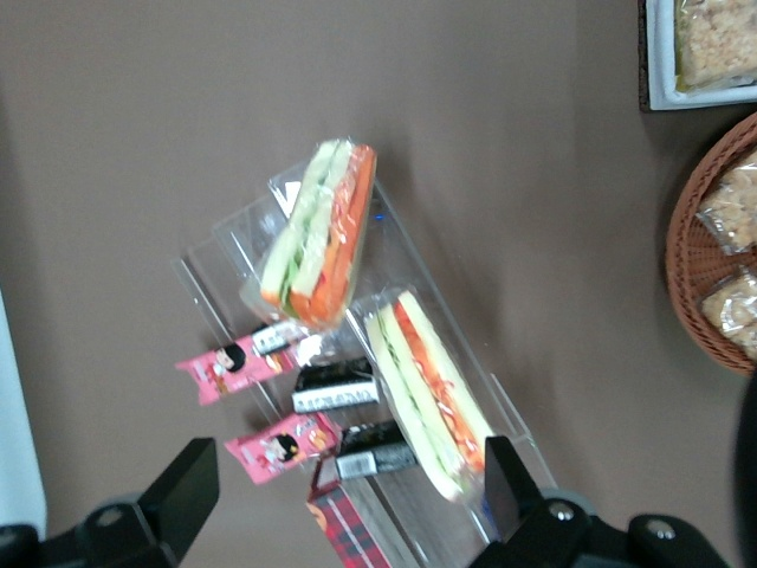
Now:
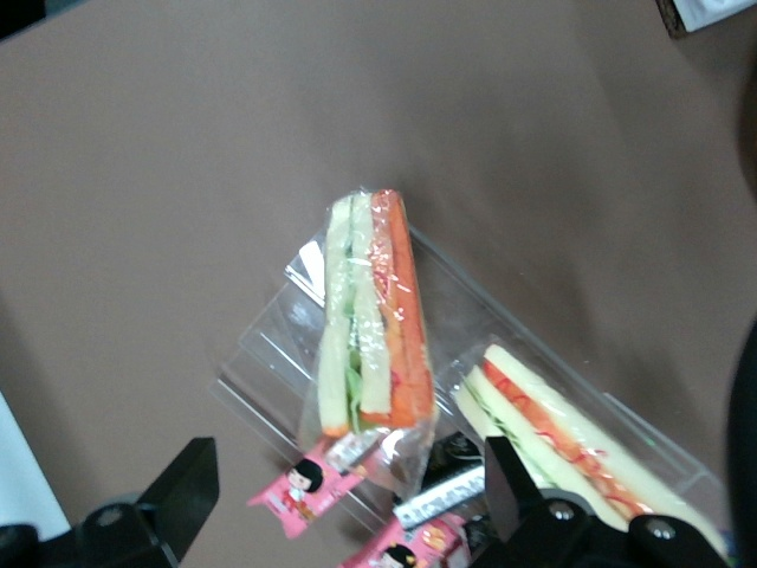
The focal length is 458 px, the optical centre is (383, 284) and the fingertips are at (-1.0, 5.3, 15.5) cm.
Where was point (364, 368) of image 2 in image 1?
[303, 263]
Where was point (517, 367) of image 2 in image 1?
[418, 312]
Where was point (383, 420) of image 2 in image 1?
[304, 303]
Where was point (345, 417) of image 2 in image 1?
[278, 289]
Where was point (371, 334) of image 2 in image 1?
[317, 243]
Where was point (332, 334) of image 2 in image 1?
[289, 233]
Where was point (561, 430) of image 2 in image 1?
[430, 361]
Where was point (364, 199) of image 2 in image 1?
[348, 147]
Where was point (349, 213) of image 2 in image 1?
[332, 153]
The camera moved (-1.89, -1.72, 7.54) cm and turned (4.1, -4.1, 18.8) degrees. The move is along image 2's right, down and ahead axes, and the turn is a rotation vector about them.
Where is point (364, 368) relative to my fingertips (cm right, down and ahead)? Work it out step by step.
Same point in image 1: (303, 263)
Lens distortion: small
Without the rotation = (303, 263) rotated by (-4.1, 4.1, -18.8) degrees = (339, 317)
Parallax in y = 317 - 368 = -51 px
Pixels from centre = 317 - 284 = 33 px
Depth = (focal length * move down - pixels from centre * move ahead) / parallax = (458 * (-1.72) - 33 * 7.54) / (-51) = (-787.76 - 248.82) / (-51) = -1036.58 / (-51) = 20.3 cm
Right of the camera = (x - centre x) * depth / focal length = (364 - 383) * 20.3 / 458 = -0.8 cm
Down from the camera = (y - centre y) * depth / focal length = (368 - 284) * 20.3 / 458 = 3.7 cm
From the fingertips = (right, down, depth) - fingertips = (-0.8, 3.7, 20.3) - (-1.0, 5.3, 15.5) = (0.2, -1.6, 4.8) cm
Between the fingers? no
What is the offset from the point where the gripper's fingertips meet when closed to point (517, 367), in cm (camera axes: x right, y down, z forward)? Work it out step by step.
Same point in image 1: (418, 312)
Lens distortion: small
Without the rotation = (418, 312) rotated by (-4.1, 4.1, -18.8) degrees = (464, 327)
Parallax in x = 464 - 517 = -53 px
Pixels from centre = 464 - 383 = 81 px
Depth = (focal length * move right - pixels from centre * move ahead) / parallax = (458 * (-1.89) - 81 * 7.54) / (-53) = (-865.62 - 610.74) / (-53) = -1476.36 / (-53) = 27.9 cm
Right of the camera = (x - centre x) * depth / focal length = (517 - 383) * 27.9 / 458 = 8.2 cm
Down from the camera = (y - centre y) * depth / focal length = (367 - 284) * 27.9 / 458 = 5.1 cm
From the fingertips = (right, down, depth) - fingertips = (8.2, 5.1, 27.9) - (-1.0, 5.3, 15.5) = (9.2, -0.2, 12.4) cm
Between the fingers? no
